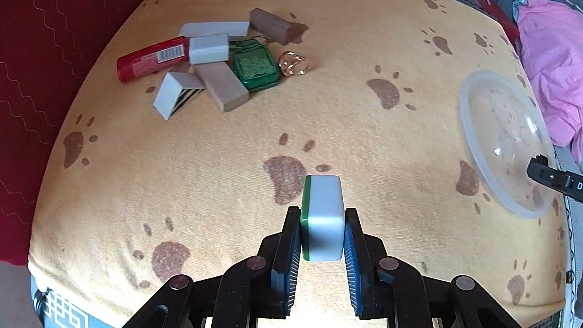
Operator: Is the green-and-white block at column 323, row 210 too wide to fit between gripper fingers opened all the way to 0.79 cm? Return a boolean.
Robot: True
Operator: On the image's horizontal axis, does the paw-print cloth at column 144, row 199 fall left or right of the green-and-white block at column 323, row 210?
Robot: Left
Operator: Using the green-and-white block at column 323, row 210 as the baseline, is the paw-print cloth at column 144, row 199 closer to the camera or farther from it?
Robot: Farther
